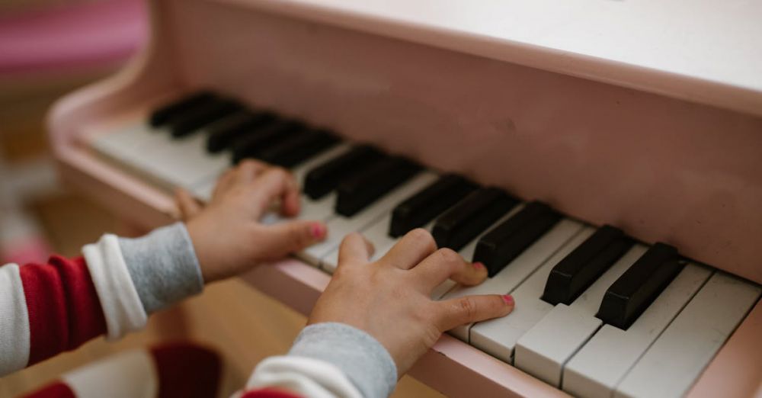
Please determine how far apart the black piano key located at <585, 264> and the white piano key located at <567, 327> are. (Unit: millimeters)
40 millimetres
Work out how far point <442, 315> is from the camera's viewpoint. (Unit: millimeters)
507 millimetres
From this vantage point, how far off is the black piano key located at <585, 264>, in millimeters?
529 millimetres
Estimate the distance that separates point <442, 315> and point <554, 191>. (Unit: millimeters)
116 millimetres
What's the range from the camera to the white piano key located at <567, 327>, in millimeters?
503 millimetres
